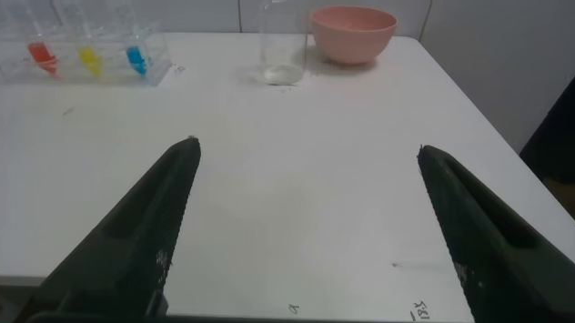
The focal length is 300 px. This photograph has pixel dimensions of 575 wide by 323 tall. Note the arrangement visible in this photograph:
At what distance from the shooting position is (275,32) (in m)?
0.423

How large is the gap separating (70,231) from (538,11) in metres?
0.878

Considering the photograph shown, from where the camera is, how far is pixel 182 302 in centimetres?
21.4

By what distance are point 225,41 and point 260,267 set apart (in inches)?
20.50

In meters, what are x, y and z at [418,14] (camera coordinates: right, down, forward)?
(0.277, -0.313, 0.628)

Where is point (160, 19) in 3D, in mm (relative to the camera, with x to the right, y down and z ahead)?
(-278, -311, 642)

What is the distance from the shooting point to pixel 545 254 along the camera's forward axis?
0.073 metres

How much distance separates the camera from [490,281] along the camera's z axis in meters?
0.077

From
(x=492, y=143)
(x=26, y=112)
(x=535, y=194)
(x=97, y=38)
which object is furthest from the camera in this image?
(x=97, y=38)

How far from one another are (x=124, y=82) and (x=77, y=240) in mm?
308

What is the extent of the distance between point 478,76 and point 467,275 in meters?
0.785

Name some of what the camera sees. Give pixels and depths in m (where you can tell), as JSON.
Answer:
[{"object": "blue tube", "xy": [136, 57], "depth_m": 0.446}, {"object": "beaker", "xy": [283, 43]}]

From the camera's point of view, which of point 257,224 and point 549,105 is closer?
point 257,224

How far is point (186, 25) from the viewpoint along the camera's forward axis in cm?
65.0

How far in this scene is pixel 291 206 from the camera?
0.285 meters

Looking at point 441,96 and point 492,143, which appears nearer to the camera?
point 492,143

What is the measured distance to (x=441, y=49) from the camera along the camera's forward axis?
674 mm

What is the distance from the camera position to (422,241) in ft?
0.844
